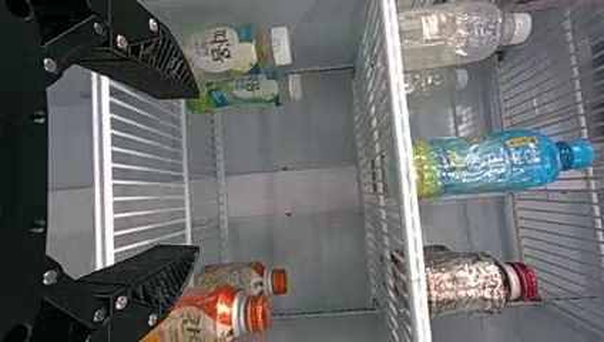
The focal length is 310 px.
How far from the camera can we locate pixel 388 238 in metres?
0.43

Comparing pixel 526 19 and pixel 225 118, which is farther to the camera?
pixel 225 118

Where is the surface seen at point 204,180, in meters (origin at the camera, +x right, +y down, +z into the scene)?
(-0.196, 0.020, 0.593)

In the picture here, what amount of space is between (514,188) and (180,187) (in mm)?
434

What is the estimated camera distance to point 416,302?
0.26 meters

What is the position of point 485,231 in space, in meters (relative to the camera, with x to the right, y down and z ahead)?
(0.346, 0.120, 0.597)

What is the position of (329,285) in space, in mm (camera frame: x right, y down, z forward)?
(44, 225, 598)

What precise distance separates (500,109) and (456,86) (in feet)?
0.63

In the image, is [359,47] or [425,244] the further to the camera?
[425,244]

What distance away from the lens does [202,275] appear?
0.46 meters

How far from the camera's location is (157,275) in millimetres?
128

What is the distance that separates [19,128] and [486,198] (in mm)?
676

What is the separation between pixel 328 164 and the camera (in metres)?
0.62

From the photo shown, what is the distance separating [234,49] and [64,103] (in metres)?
0.55

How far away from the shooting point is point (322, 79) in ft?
2.04

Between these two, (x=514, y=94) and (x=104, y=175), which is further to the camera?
(x=514, y=94)

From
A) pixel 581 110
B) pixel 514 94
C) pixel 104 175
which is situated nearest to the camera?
pixel 104 175

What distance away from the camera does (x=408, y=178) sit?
0.27 m

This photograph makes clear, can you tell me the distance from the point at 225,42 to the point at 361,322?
476mm

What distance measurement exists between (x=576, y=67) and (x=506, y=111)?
0.540 feet

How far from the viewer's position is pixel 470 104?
611 millimetres

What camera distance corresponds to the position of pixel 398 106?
271mm

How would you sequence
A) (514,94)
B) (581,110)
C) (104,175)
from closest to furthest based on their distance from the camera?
(104,175) < (581,110) < (514,94)
